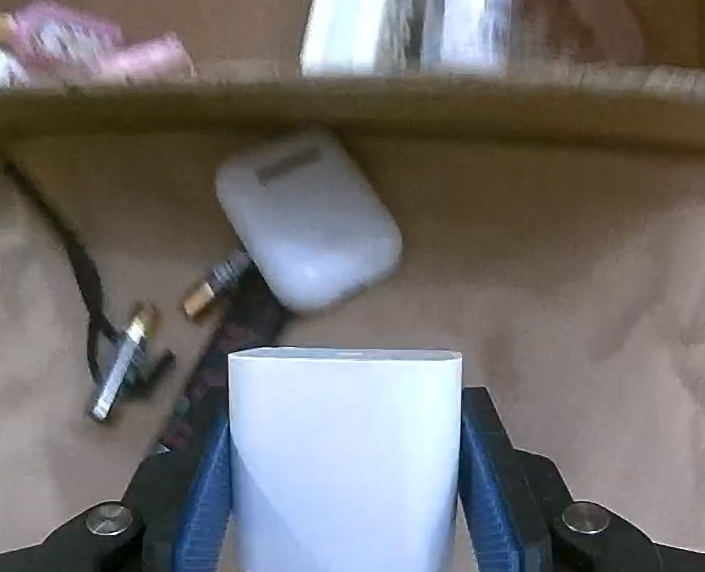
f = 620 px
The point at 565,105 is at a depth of 12 centimeters.
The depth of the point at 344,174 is 18 centimeters.
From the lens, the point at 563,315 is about 17 centimeters away.
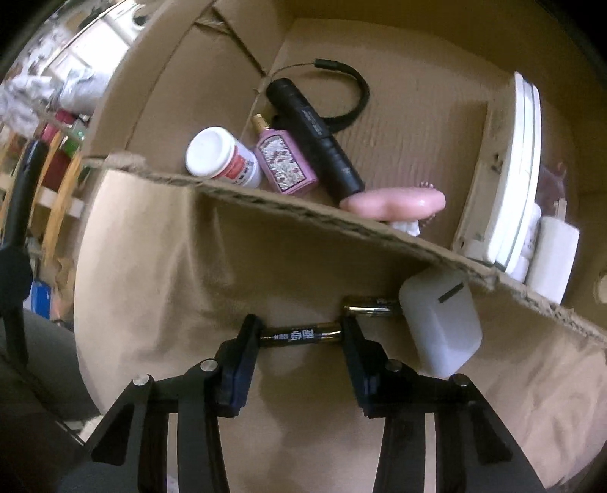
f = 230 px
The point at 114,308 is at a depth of 14 centimeters.
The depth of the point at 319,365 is 12 centimeters.
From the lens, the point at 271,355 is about 12 centimeters away.
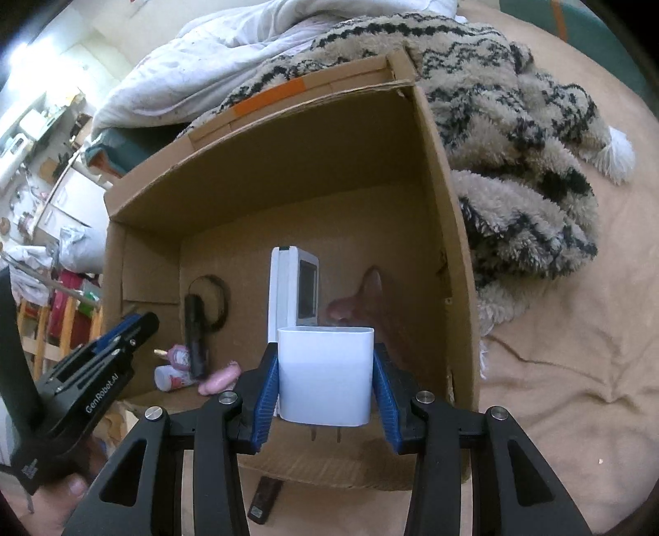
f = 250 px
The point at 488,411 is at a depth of 6 centimeters.
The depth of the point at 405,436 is 6 centimeters.
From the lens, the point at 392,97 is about 10 centimeters away.
